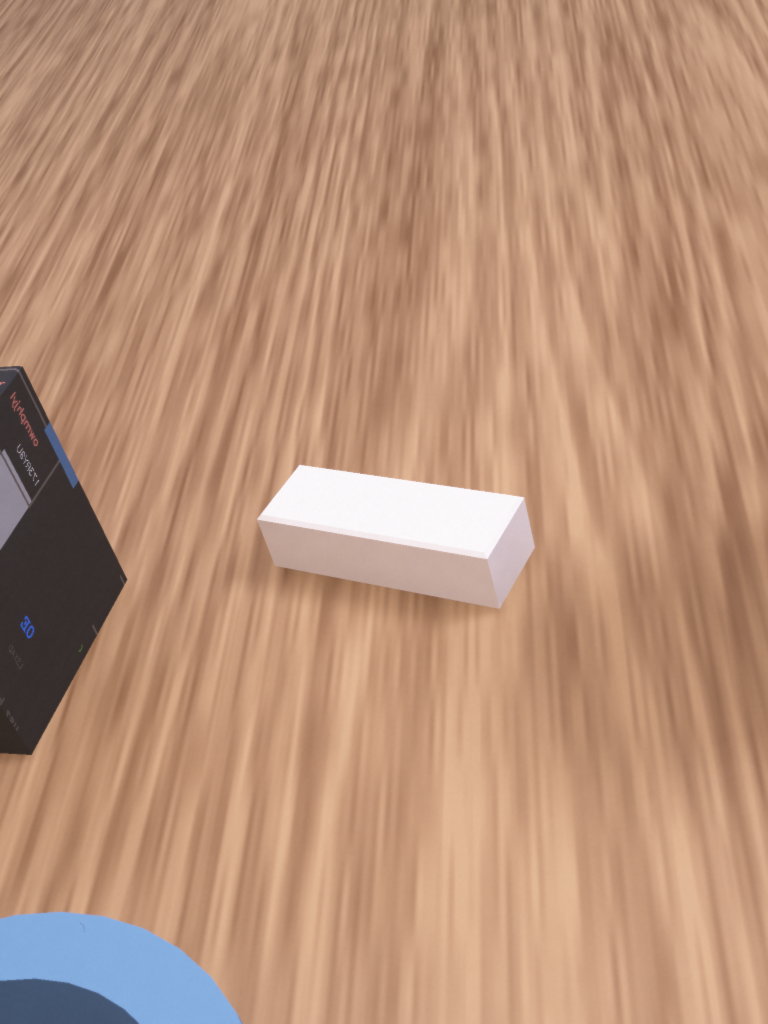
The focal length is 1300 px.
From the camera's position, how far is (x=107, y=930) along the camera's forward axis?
0.232 meters

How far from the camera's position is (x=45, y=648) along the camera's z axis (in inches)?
13.54

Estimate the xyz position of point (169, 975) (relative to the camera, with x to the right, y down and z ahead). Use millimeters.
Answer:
(-36, 79, 222)

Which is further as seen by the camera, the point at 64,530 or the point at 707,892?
the point at 64,530

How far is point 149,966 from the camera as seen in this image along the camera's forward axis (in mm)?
224

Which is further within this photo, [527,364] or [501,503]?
[527,364]

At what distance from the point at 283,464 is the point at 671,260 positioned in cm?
15.4

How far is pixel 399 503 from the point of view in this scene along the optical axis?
0.350 metres

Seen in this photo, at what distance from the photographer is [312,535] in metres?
0.354

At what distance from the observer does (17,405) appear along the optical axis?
13.14 inches

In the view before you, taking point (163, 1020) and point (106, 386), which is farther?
point (106, 386)

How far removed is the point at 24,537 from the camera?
13.22 inches

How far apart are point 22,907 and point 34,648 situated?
0.223ft

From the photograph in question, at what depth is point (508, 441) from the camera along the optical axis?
393 millimetres

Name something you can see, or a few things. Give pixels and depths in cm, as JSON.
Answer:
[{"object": "block", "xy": [399, 534], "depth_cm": 34.0}]

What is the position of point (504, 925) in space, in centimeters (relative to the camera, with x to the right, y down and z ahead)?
(2.5, 8.5, 26.9)

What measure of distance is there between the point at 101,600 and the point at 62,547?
0.081ft

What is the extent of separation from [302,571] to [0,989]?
0.161 m
